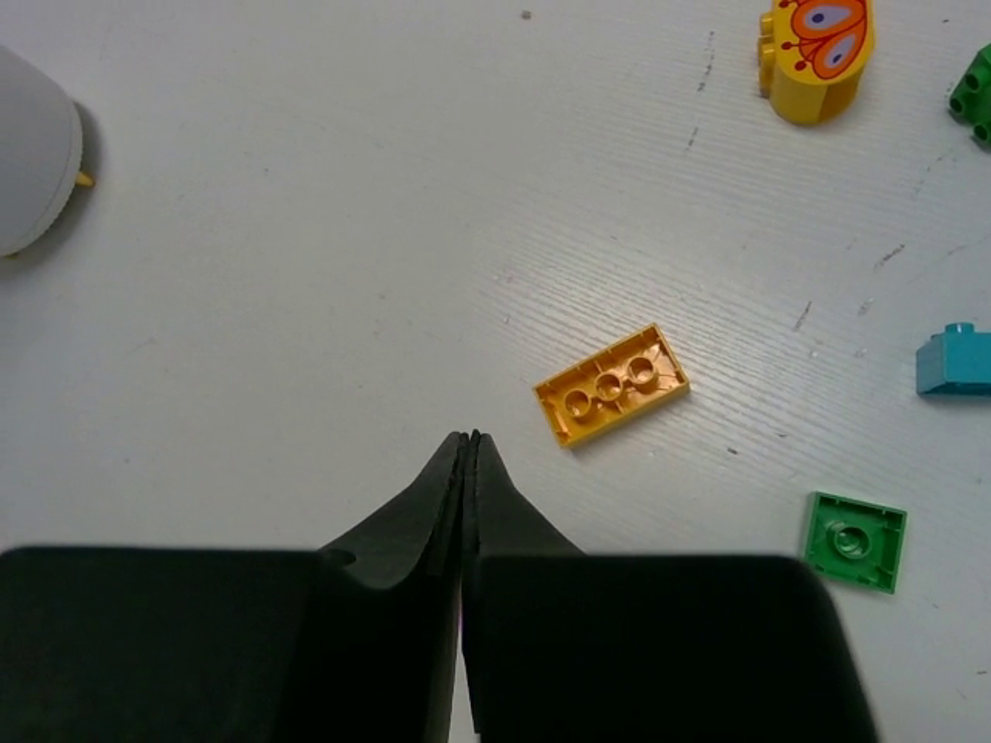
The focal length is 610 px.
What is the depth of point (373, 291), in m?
0.348
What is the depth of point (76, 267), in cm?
43.4
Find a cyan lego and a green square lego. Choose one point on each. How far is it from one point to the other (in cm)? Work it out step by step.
Cyan lego: at (953, 359), depth: about 22.5 cm
Green square lego: at (853, 540), depth: about 24.1 cm
Offset in the image plane: about 7.7 cm
Depth offset = 24.1 - 22.5 = 1.6 cm
Total distance = sqrt(offset in the image plane^2 + depth offset^2) = sqrt(7.7^2 + 1.6^2) = 7.9 cm
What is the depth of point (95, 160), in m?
0.447
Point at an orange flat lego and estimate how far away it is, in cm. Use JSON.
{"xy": [612, 384], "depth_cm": 28.2}
